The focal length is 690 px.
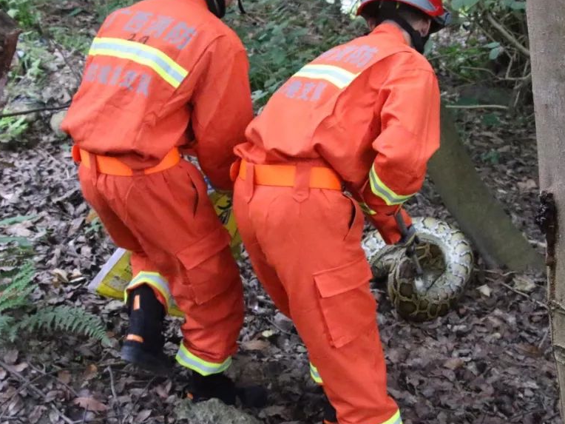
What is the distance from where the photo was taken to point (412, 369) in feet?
13.3

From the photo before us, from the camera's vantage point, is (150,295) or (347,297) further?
(150,295)

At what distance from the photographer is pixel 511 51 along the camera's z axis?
7.17 metres

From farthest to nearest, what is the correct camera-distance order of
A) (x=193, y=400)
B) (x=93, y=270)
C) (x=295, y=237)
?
(x=93, y=270) > (x=193, y=400) > (x=295, y=237)

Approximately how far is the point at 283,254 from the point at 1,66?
5.85 ft

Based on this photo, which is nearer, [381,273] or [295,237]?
[295,237]

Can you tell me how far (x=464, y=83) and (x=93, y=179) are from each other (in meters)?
5.77

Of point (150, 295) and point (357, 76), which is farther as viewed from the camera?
point (150, 295)

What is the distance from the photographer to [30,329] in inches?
140

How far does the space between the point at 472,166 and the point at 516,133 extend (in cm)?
260

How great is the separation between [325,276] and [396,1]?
4.41 ft

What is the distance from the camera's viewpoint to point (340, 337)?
2.93m

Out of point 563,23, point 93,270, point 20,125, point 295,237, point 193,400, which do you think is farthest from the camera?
point 20,125

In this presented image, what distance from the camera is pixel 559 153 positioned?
6.28 feet

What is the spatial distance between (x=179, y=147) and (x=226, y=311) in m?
0.84

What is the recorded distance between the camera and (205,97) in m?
3.16

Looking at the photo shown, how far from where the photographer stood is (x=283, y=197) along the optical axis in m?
2.87

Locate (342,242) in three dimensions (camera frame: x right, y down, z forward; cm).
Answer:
(25, 13, 290)

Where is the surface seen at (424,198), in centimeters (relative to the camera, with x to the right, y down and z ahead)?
(118, -11, 574)

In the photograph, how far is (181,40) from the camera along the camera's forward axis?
307 centimetres

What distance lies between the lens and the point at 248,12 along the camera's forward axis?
7.42 m

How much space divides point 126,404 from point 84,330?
1.59 ft

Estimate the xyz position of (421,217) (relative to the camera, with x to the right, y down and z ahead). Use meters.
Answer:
(1.08, 0.04, 5.37)
